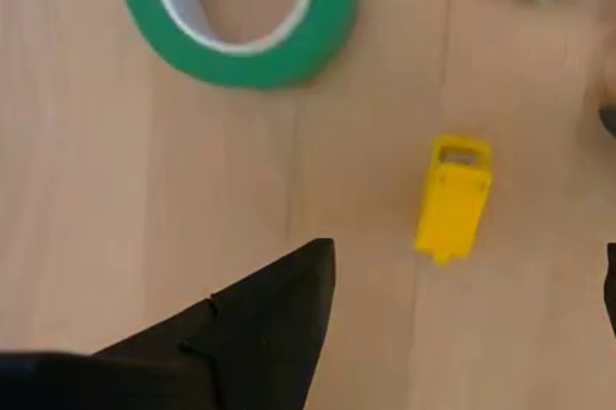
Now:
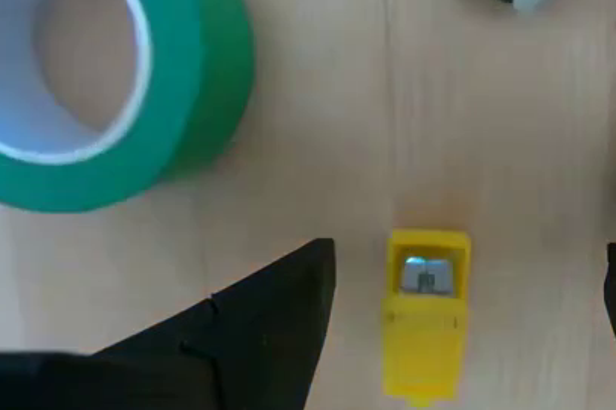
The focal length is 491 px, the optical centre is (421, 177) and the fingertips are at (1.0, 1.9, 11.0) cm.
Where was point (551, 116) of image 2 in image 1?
[550, 75]
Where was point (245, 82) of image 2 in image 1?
[350, 27]
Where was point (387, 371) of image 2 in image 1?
[425, 226]
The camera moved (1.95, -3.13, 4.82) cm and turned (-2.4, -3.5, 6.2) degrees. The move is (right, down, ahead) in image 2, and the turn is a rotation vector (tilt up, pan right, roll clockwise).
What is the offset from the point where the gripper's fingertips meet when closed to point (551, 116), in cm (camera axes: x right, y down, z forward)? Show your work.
In image 1: (550, 75)
Lens distortion: small
Without the rotation = (550, 75) rotated by (2.4, 3.5, -6.2) degrees = (571, 36)
Disparity in y = 36 − 116 = -80 px
Pixels from centre = 36 − 177 = -141 px
Depth = (focal length × move down − pixels from centre × move ahead) ÷ disparity = (491 × (-3.13) − (-141) × 4.82) ÷ (-80) = (-1536.83 − (-679.62)) ÷ (-80) = -857.21 ÷ (-80) = 10.7 cm
Right of the camera = (x − centre x) × depth ÷ focal length = (551 − 421) × 10.7 ÷ 491 = 2.8 cm
Down from the camera = (y − centre y) × depth ÷ focal length = (116 − 177) × 10.7 ÷ 491 = -1.3 cm
Offset = (right, down, depth) − fingertips = (2.8, -1.3, 10.7) − (1.0, 1.9, 11.0) = (1.8, -3.2, -0.3) cm
Between the fingers? no
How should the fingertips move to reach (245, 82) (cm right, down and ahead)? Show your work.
In image 1: (350, 27)
Lens distortion: small
Without the rotation = (350, 27) rotated by (2.4, 3.5, -6.2) degrees = (363, 13)
Disparity in x = 363 − 245 = 118 px
Pixels from centre = 363 − 421 = -58 px
Depth = (focal length × move right − pixels from centre × move ahead) ÷ disparity = (491 × 1.95 − (-58) × 4.82) ÷ 118 = (957.45 − (-279.56)) ÷ 118 = 1237.01 ÷ 118 = 10.5 cm
Right of the camera = (x − centre x) × depth ÷ focal length = (245 − 421) × 10.5 ÷ 491 = -3.8 cm
Down from the camera = (y − centre y) × depth ÷ focal length = (82 − 177) × 10.5 ÷ 491 = -2.0 cm
Offset = (right, down, depth) − fingertips = (-3.8, -2.0, 10.5) − (1.0, 1.9, 11.0) = (-4.8, -3.9, -0.5) cm
Between the fingers? no
